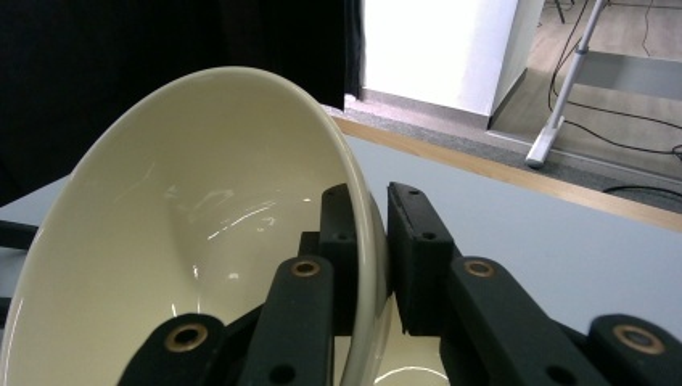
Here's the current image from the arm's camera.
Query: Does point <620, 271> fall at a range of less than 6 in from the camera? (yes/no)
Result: No.
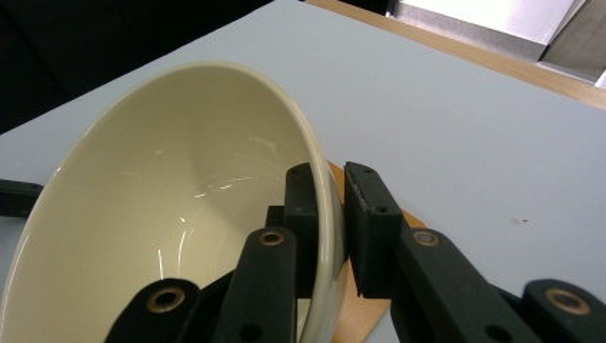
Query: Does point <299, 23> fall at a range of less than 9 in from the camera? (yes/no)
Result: No.
